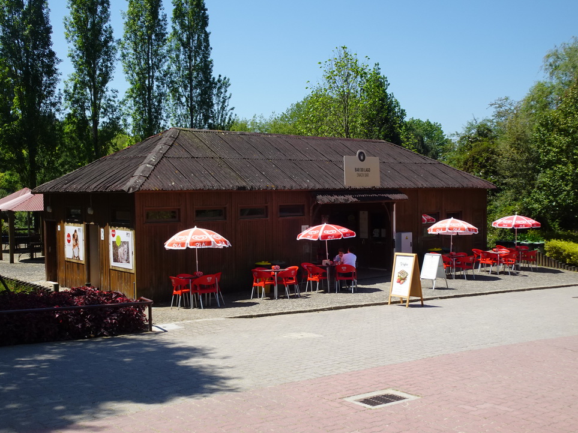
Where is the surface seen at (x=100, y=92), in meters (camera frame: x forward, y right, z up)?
(33.87, -11.08, 7.29)

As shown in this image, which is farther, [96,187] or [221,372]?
[96,187]

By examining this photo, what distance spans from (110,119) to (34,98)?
4.44 meters

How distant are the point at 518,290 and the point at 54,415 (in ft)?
55.2

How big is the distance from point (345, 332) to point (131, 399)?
582 centimetres

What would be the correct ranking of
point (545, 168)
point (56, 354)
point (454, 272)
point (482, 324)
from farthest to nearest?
point (545, 168) → point (454, 272) → point (482, 324) → point (56, 354)

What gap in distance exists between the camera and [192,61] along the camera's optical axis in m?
40.2

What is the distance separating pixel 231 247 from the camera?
18.3 m

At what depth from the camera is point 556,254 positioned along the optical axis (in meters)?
26.1

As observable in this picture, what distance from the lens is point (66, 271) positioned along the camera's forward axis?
2059cm

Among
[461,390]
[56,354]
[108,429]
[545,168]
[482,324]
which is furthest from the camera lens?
[545,168]

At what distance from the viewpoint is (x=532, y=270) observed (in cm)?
2526

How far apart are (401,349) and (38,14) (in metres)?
29.1

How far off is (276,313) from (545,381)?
789 centimetres

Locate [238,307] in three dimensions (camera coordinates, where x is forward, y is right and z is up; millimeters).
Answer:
(15913, -1393, -2512)

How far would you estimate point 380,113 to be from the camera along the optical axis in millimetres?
48620

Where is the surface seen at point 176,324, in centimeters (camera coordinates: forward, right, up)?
(1342, -262, -251)

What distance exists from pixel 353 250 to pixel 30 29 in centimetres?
2111

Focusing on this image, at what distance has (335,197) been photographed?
2026 cm

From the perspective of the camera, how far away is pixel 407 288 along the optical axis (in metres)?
16.1

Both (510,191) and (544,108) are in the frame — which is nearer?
(510,191)

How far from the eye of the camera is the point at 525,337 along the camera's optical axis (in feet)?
38.1
